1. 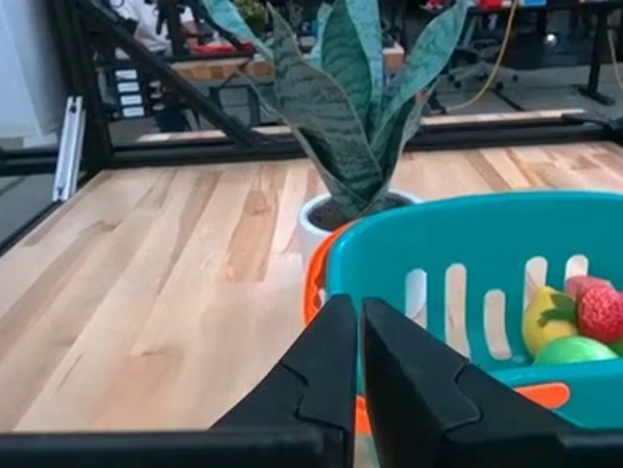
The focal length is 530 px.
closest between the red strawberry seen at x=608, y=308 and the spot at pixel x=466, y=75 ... The red strawberry seen at x=608, y=308
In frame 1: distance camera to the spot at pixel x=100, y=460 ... 35 mm
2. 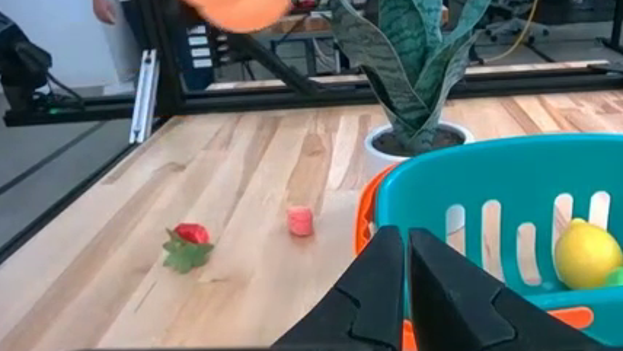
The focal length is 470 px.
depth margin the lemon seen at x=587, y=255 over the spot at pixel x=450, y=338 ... 200 mm
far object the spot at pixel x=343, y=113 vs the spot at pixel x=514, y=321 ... The spot at pixel x=343, y=113
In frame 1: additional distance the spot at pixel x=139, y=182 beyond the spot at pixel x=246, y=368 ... 333 mm
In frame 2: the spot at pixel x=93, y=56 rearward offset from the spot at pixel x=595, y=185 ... 3164 mm
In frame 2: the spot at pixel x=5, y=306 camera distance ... 394 mm
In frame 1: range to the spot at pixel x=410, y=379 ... 70 mm
